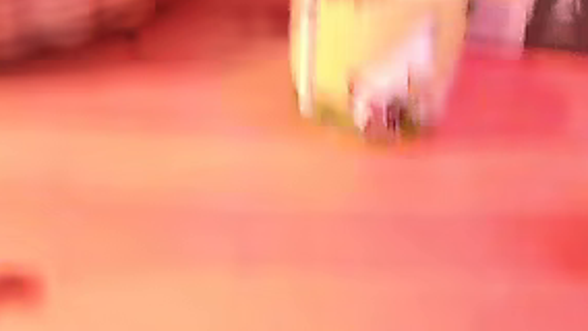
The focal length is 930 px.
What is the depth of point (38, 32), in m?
0.411
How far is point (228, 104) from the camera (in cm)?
42.4
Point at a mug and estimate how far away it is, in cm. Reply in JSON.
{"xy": [381, 7], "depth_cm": 36.3}
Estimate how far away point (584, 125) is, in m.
0.453
